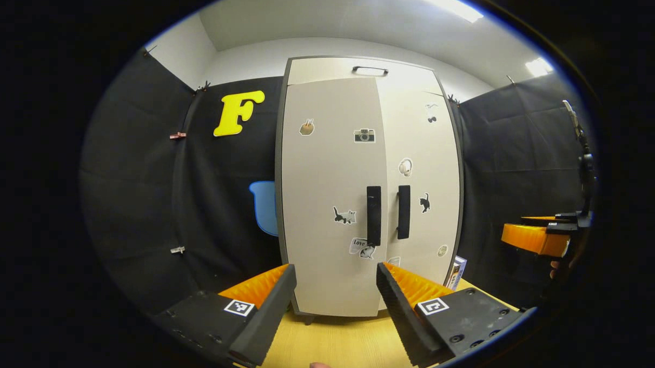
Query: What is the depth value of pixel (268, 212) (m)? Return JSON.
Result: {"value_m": 0.814}
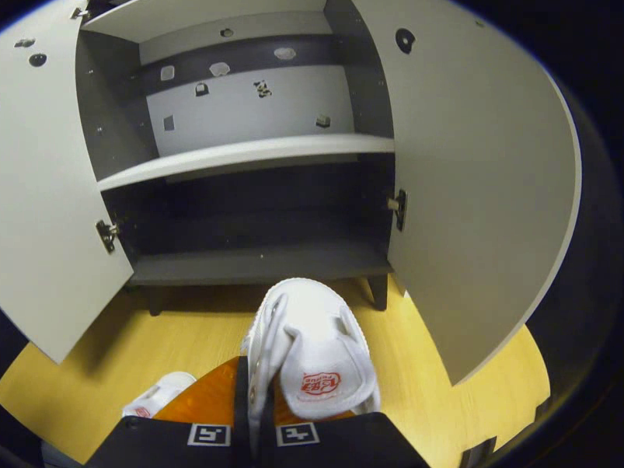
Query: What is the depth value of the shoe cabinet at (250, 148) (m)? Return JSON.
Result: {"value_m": 0.319}
